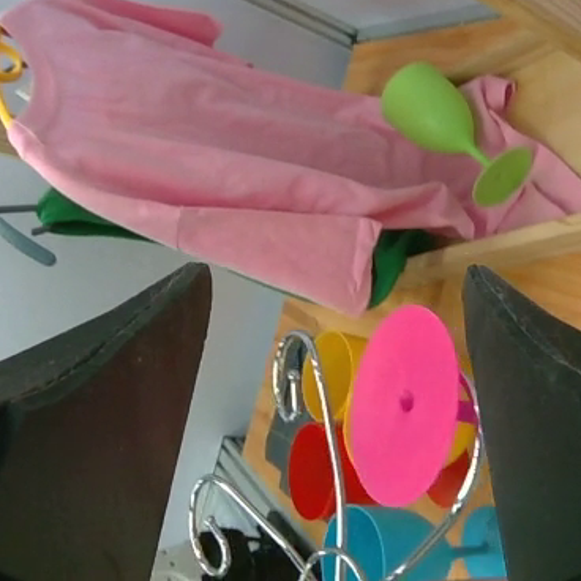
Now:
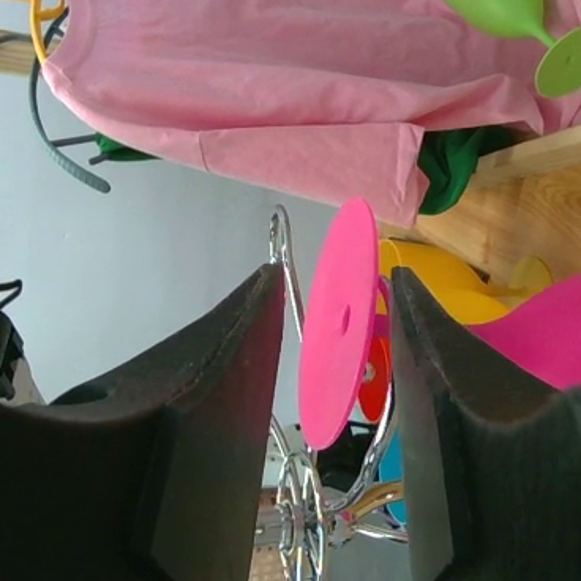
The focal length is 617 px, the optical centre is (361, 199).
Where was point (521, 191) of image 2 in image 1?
[441, 292]
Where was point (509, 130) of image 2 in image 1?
[431, 235]
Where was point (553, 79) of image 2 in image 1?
[487, 190]
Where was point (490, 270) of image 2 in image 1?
hidden
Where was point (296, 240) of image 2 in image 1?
hidden
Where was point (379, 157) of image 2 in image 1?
[340, 247]
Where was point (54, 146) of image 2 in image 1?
out of view
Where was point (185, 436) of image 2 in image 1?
on the gripper
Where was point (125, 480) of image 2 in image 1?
on the gripper
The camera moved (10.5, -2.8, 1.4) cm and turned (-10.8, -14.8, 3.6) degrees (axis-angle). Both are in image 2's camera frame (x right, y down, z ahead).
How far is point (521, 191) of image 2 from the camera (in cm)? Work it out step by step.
Match in image 1: (441, 292)
Lens distortion: small
Corrected for the turn = (441, 292) rotated by (10.8, 14.8, -3.6) degrees = (614, 166)
Disparity in x = 614 − 521 = 93 px
Pixels from centre = 614 − 361 = 253 px
Depth = (focal length × move right − pixels from centre × move ahead) / disparity = (617 × 10.5 − 253 × 1.4) / 93 = (6478.5 − 354.2) / 93 = 6124.3 / 93 = 65.9 cm
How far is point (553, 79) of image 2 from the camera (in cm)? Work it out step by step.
Match in image 1: (487, 190)
Lens distortion: small
Corrected for the turn = (487, 190) rotated by (10.8, 14.8, -3.6) degrees = (667, 50)
Disparity in x = 667 − 553 = 114 px
Pixels from centre = 667 − 361 = 306 px
Depth = (focal length × move right − pixels from centre × move ahead) / disparity = (617 × 10.5 − 306 × 1.4) / 114 = (6478.5 − 428.4) / 114 = 6050.1 / 114 = 53.1 cm
